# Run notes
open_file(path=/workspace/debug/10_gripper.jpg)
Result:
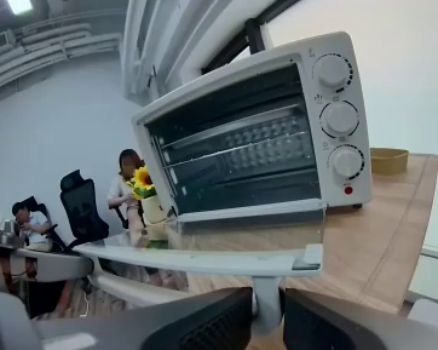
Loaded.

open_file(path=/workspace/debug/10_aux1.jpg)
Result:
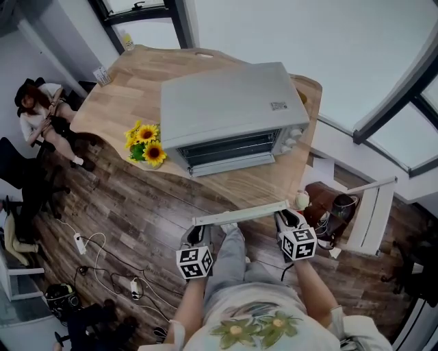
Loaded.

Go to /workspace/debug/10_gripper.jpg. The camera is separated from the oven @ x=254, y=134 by thirty centimetres.
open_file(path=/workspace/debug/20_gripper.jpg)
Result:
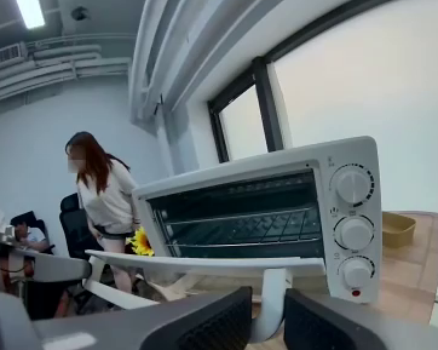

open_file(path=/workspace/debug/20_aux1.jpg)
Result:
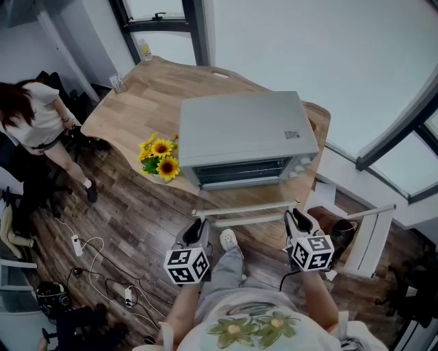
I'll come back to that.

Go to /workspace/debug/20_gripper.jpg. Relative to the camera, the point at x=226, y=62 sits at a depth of one hundred thirty centimetres.
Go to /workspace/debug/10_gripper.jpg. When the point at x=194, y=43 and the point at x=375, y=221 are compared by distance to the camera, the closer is the point at x=375, y=221.
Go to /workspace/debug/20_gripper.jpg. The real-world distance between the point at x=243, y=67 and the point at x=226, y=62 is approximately nineteen centimetres.
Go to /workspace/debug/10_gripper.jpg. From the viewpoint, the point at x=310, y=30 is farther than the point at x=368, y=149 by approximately sixty-nine centimetres.
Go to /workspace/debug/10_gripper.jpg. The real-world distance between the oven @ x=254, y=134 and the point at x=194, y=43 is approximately one hundred sixty-four centimetres.
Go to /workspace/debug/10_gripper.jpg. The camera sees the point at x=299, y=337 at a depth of seven centimetres.
